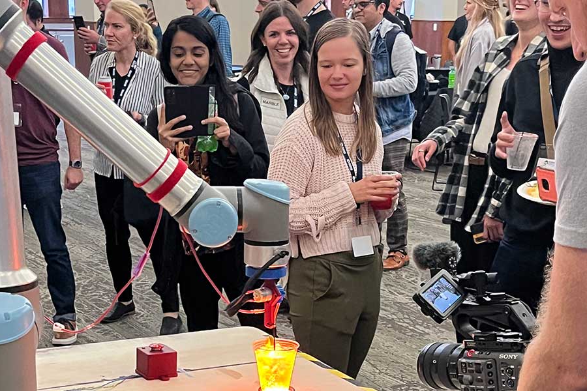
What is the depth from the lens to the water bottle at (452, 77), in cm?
791.0
